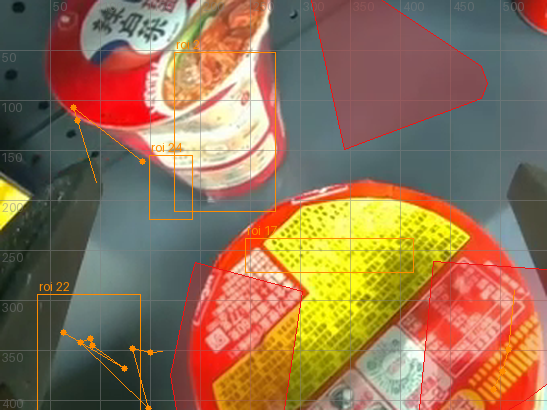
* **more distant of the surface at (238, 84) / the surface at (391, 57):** The surface at (391, 57).
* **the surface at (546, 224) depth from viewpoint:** 10.9 cm.
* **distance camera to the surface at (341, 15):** 34.0 cm.
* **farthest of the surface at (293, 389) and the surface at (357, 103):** The surface at (357, 103).
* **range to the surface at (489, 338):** 13.6 cm.
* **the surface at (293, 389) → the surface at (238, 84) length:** 11.9 cm.
